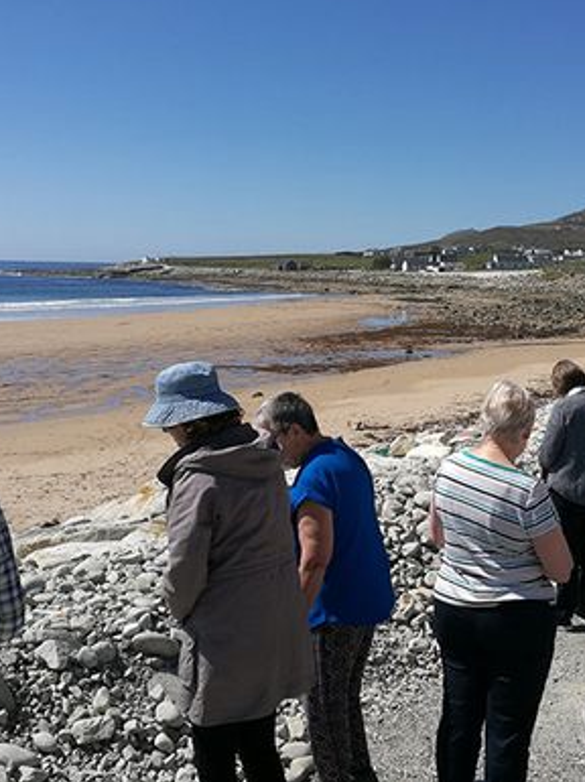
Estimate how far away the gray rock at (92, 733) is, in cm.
456.2
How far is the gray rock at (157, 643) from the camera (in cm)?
517.6
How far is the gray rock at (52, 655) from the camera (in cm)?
493.0
